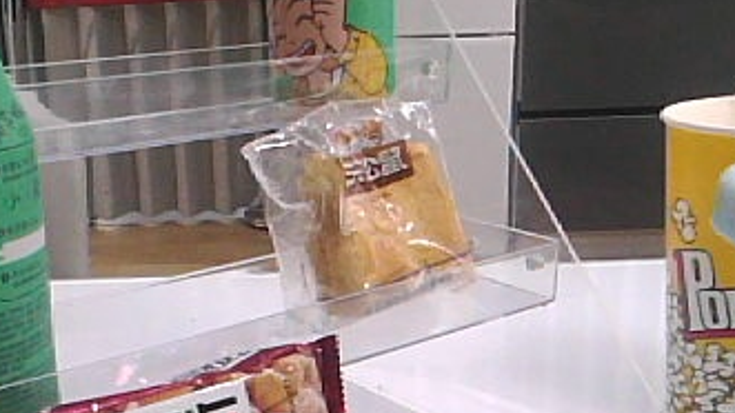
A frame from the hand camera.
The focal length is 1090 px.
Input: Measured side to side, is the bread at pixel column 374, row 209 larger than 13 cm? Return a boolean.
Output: False
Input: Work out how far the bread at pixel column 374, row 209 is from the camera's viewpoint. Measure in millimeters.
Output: 504 mm, roughly.
